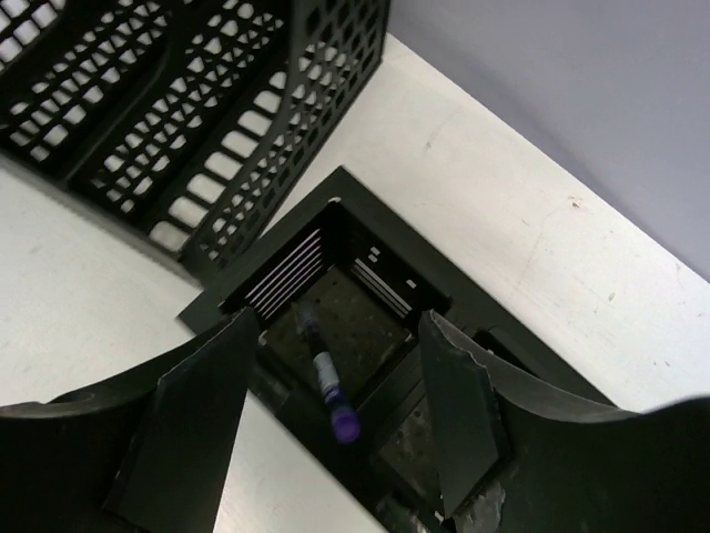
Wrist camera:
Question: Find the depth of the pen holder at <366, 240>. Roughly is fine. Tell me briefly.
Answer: Approximately 22 centimetres.

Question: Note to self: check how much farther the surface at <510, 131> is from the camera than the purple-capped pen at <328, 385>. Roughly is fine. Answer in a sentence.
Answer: The surface at <510, 131> is farther by 19 centimetres.

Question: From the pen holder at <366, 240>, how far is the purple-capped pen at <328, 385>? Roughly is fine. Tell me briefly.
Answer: Estimated: 7 centimetres.

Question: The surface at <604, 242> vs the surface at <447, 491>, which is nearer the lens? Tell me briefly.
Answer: The surface at <447, 491>.

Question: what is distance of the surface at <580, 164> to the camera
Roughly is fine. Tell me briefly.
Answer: 37 centimetres, roughly.

